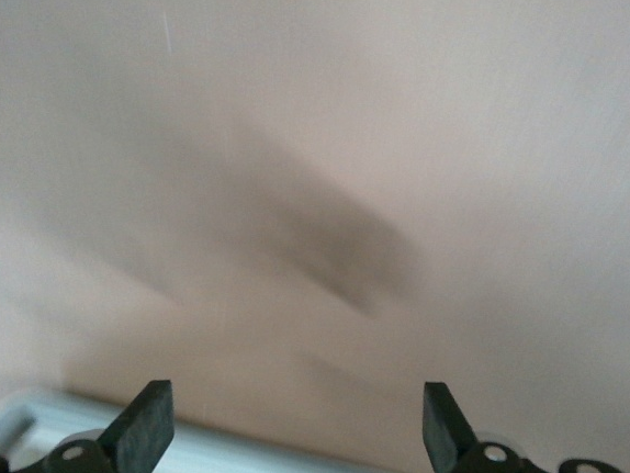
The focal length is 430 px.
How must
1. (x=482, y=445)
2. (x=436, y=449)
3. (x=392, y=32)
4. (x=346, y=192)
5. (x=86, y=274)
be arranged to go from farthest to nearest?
(x=86, y=274)
(x=346, y=192)
(x=392, y=32)
(x=436, y=449)
(x=482, y=445)

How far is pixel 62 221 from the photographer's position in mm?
208

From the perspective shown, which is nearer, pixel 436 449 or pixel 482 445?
pixel 482 445

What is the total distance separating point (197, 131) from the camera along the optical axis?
18.0 cm

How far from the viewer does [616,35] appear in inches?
5.66

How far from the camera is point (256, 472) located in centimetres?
24.1

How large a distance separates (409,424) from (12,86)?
251mm

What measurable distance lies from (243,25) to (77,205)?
0.378ft

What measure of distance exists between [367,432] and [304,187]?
0.147 metres

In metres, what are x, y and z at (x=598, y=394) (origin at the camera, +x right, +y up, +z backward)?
(0.141, -0.079, -0.205)

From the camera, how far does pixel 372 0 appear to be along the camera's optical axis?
150 mm

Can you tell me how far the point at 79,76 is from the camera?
0.582 feet

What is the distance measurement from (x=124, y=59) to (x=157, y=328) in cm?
13.2

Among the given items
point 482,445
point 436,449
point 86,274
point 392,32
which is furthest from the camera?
point 86,274

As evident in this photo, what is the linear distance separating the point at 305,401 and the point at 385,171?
13.6cm

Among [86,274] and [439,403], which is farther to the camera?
[86,274]

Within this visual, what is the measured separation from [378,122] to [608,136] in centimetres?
8.7

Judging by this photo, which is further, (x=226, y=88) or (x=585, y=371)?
(x=585, y=371)

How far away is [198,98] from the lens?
174 millimetres

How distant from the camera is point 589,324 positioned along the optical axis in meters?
0.190

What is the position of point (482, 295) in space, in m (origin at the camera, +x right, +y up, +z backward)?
(0.076, -0.027, -0.191)

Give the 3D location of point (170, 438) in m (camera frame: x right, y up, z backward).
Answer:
(-0.051, -0.072, -0.150)

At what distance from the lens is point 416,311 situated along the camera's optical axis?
0.200 metres
